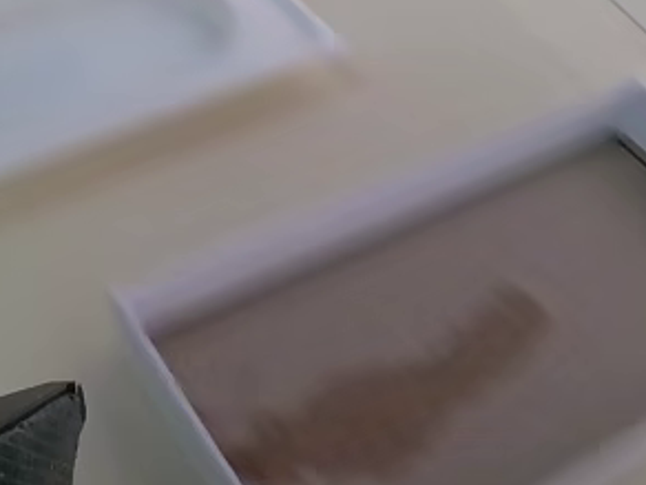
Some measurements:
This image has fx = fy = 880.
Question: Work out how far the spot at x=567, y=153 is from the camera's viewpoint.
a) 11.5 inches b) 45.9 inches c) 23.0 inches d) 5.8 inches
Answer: a

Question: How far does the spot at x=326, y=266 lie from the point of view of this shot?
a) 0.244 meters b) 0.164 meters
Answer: a

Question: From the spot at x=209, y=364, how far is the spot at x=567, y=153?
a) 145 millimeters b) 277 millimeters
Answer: a

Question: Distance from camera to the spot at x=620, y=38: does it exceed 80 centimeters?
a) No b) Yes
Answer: a

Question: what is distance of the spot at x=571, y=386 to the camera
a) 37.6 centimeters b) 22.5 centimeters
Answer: b

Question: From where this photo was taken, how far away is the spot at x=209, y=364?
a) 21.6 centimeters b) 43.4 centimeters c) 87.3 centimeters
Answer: a

